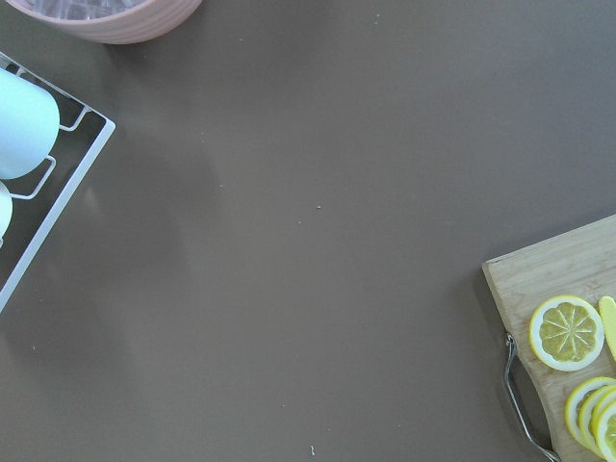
pixel 419,98 distance to camera (cm) = 40.1
pixel 184,375 distance to camera (cm) = 38.9
pixel 343,193 distance to camera (cm) = 39.7
